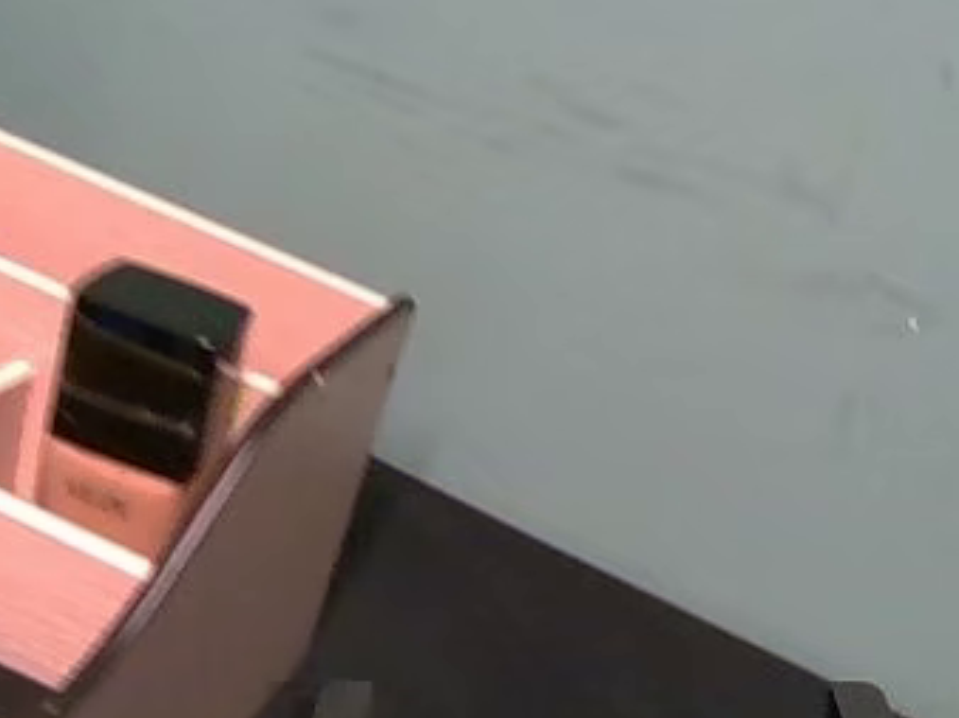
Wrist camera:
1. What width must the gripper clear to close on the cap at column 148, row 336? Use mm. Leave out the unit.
36
